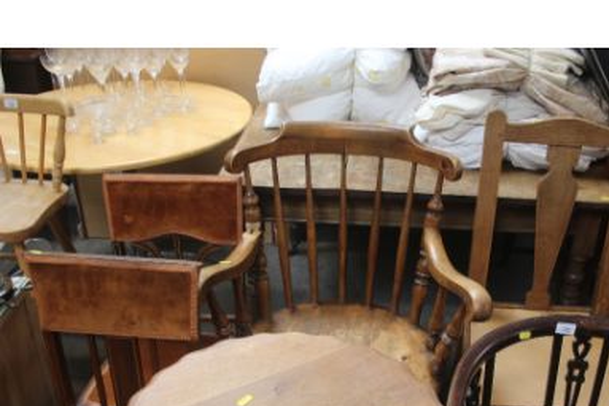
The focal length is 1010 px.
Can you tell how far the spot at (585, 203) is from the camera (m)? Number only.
2.47

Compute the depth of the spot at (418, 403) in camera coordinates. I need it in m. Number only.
1.88

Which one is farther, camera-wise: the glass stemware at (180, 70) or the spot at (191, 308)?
glass stemware at (180, 70)

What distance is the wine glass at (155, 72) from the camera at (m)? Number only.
2.99

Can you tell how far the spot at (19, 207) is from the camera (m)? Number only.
2.74

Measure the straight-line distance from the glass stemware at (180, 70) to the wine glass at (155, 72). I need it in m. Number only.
0.11

